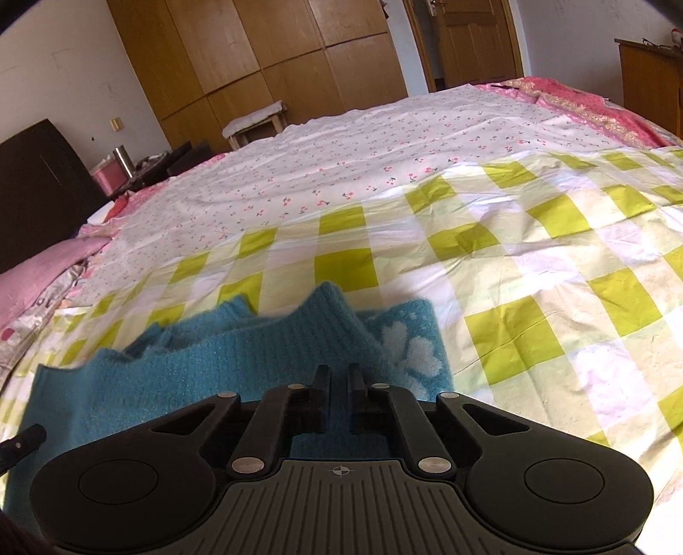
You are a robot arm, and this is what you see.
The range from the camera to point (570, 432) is 0.128 m.
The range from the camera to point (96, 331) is 0.383 m.
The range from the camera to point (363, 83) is 1.695 m.
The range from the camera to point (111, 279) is 0.543 m.
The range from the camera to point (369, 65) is 1.621 m.
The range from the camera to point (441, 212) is 0.319 m.
